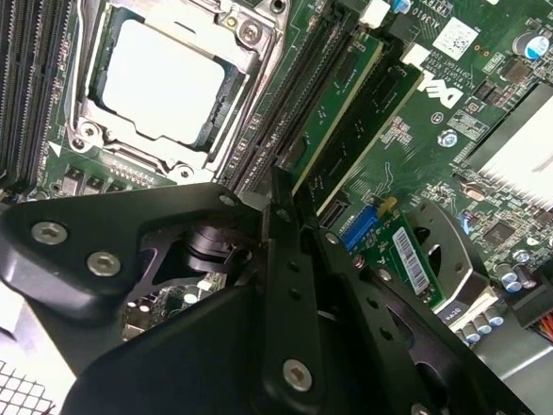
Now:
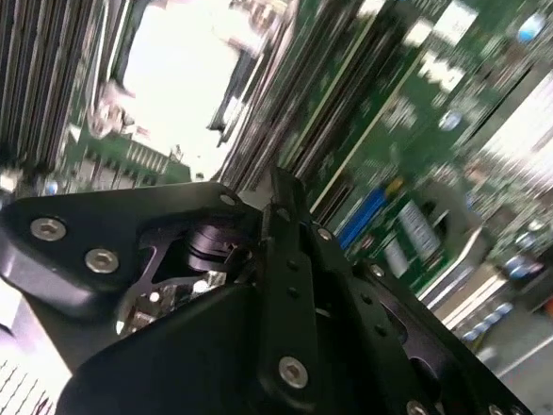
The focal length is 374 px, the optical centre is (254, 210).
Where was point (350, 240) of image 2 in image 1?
hidden
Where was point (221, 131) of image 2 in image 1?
[208, 149]
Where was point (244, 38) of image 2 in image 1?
[230, 54]
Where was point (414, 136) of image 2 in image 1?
[409, 154]
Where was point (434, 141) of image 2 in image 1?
[431, 158]
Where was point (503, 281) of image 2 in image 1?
[496, 297]
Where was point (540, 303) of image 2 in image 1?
[534, 319]
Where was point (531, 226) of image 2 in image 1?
[528, 242]
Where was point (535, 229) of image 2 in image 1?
[532, 245]
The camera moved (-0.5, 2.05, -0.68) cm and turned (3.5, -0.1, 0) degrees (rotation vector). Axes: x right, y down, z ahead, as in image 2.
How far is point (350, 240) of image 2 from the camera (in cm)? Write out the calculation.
Match in image 1: hidden, so can't triangulate
Estimated depth ~ 20.1 cm
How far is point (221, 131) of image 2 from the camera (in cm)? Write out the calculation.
Match in image 1: (208, 149)
Lens distortion: small
Corrected for the turn = (208, 149) rotated by (-3.5, 0.1, 0) degrees = (209, 172)
Disparity in y = 172 - 131 = 41 px
Pixels from centre = 172 - 210 = -38 px
Depth = (focal length * move down - pixels from centre * move ahead) / disparity = (374 * 2.05 - (-38) * (-0.68)) / 41 = (766.7 - 25.84) / 41 = 740.86 / 41 = 18.1 cm
